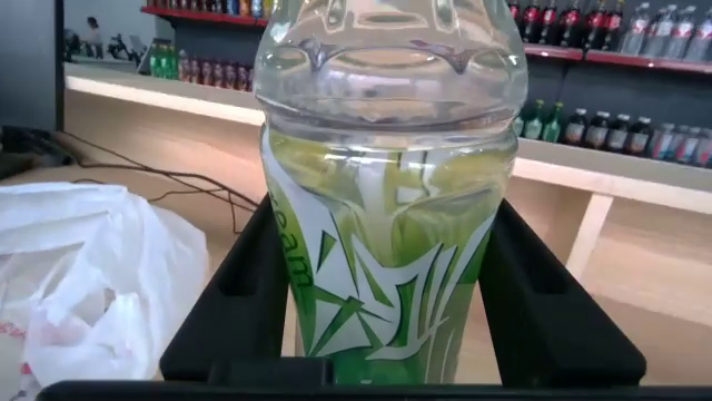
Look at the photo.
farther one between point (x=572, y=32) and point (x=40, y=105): point (x=572, y=32)
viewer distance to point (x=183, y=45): 2.147 meters
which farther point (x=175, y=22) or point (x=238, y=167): point (x=175, y=22)
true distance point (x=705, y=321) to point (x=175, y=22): 2.554 meters
